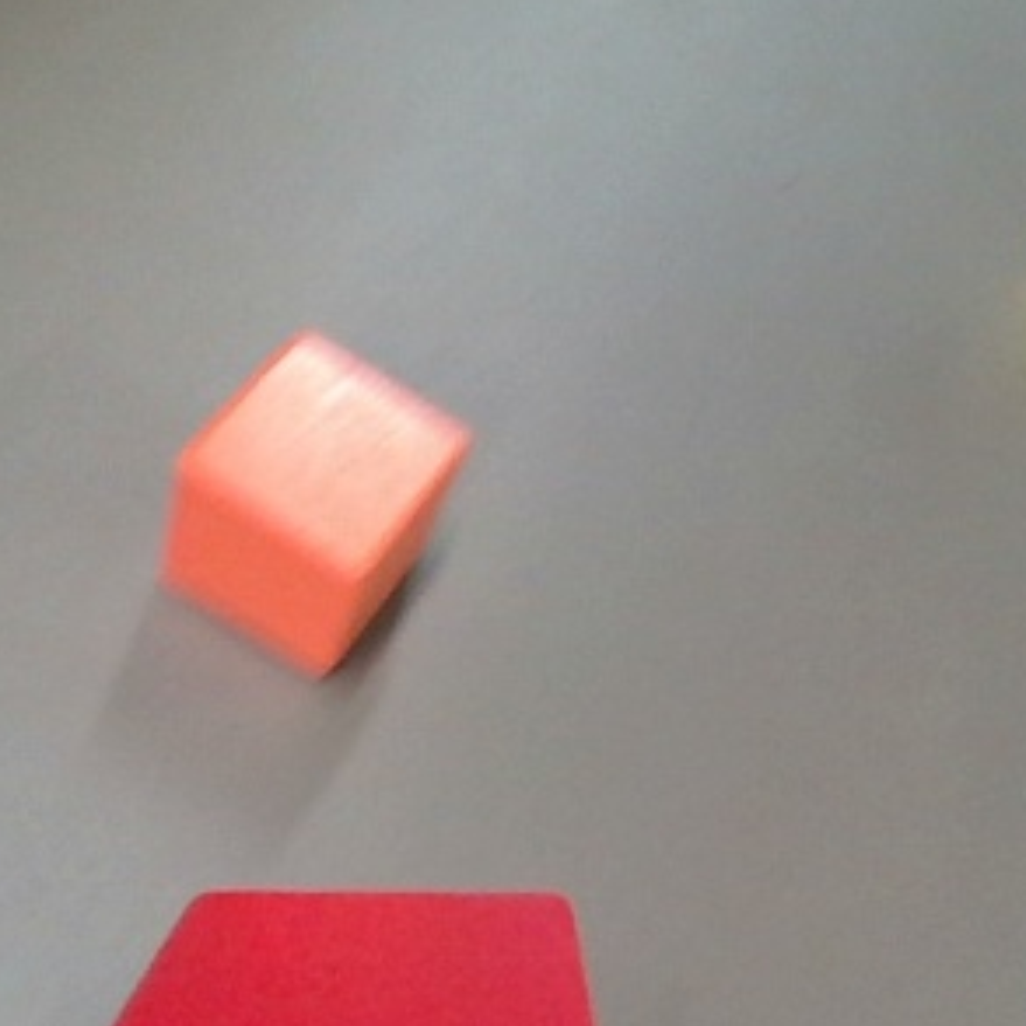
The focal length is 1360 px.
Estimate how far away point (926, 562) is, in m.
0.404
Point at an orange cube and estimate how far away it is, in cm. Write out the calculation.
Location: (313, 498)
Edge pixels: (227, 623), (382, 373)
Apparent size = √((382 − 227)² + (623 − 373)²) = 294 px
Physical size ≈ 7.1 cm
Depth = focal length × physical size ÷ apparent size = 1360 × 7.1 ÷ 294 = 32.8 cm
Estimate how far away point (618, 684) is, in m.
0.356
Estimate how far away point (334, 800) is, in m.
0.320
